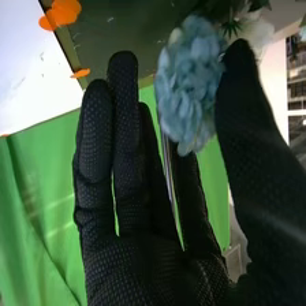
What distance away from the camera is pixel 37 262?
1.090 metres

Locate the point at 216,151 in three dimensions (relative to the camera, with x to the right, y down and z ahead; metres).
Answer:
(0.622, -0.005, 1.546)

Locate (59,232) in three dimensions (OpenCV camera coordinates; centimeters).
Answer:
(-71.8, 34.4, 115.6)

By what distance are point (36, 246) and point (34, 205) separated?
0.536 ft

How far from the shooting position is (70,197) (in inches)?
46.47

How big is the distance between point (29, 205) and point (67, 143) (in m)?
0.340

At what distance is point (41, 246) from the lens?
109.8 cm

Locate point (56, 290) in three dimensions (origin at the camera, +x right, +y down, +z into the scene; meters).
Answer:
(-0.744, 0.593, 1.163)

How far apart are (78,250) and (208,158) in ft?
4.081

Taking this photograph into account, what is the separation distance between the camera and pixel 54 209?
44.69 inches

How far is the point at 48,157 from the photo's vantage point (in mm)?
1111

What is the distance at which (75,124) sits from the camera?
46.03 inches

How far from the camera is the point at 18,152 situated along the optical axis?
1.041 meters

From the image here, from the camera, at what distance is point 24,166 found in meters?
1.054

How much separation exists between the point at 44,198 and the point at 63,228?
184 mm

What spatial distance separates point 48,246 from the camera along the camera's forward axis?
1126mm

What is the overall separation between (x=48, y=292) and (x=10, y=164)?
0.582 meters
